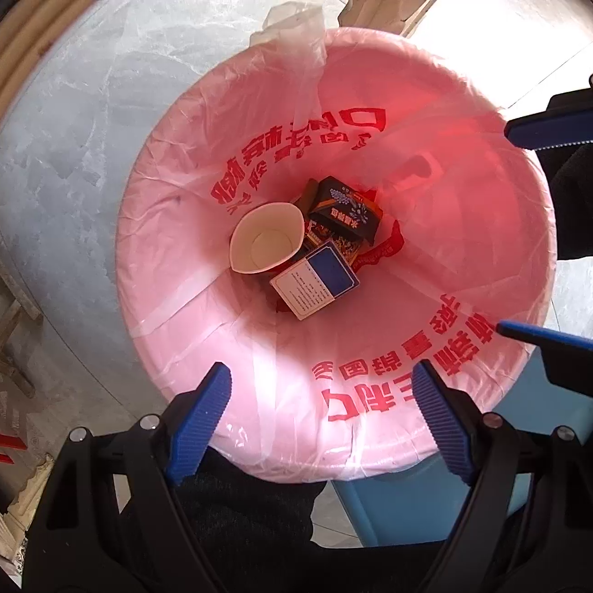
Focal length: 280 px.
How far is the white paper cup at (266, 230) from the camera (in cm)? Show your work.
Actual size ≈ 6.5 cm
Opposite edges: (266, 204), (266, 270)
Size in the image = 270 − 204 = 66 px
Depth = focal length × actual size ÷ size in the image = 280 × 6.5 ÷ 66 = 27.6 cm
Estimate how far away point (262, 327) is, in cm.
27.6
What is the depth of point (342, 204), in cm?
31.5
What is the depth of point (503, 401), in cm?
24.5
